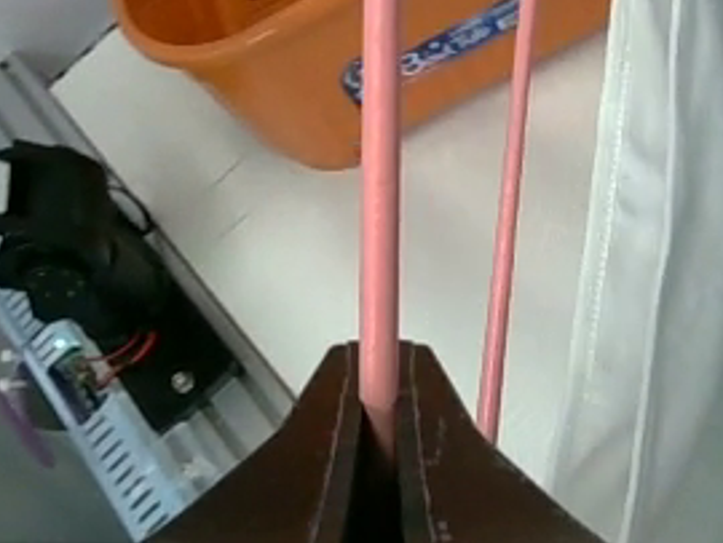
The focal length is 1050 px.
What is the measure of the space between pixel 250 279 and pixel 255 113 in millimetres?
121

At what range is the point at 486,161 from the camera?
662mm

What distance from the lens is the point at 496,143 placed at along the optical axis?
66.5cm

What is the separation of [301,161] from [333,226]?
0.05 m

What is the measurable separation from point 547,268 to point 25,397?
1.218 ft

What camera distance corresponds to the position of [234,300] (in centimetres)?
69.5

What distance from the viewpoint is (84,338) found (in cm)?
72.9

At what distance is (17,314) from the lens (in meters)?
0.76

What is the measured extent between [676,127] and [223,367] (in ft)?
1.44

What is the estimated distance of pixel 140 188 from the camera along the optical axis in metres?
0.78

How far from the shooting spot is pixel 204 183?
0.75 metres

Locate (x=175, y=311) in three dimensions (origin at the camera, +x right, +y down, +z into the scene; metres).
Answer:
(-0.123, 0.026, 0.696)

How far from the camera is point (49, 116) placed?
0.84 metres

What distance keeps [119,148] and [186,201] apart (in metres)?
0.09

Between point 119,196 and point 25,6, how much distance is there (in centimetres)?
23.2

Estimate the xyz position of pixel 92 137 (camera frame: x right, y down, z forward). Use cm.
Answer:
(-21.1, -10.5, 82.2)

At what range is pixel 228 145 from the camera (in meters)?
0.76

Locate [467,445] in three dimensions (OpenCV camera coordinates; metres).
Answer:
(0.010, 0.017, 0.103)
